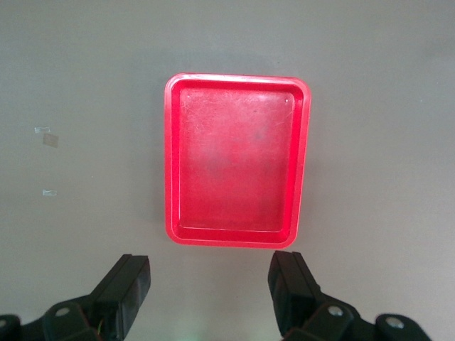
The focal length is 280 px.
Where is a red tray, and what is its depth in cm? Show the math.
Pixel: (170, 164)
Endpoints: (230, 247), (238, 75)
Span in the image = √((238 − 230)² + (247 − 75)²) = 172 px
Actual span ≈ 33.4 cm
Distance = focal length × actual span / span in the image = 280 × 33.4 / 172 = 54.4 cm
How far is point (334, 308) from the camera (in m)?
0.114
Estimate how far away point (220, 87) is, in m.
0.518
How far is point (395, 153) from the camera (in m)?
0.539
